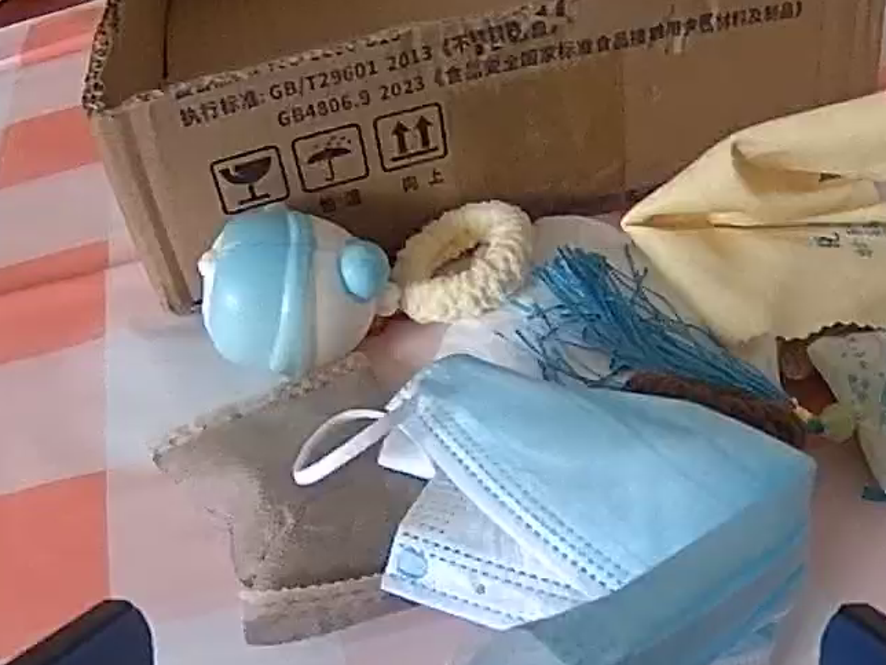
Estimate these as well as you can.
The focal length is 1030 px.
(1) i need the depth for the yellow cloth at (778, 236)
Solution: Looks like 29 cm.
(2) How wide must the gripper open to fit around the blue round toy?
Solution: 5 cm
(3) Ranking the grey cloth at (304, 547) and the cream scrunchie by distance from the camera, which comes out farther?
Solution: The farther one is the cream scrunchie.
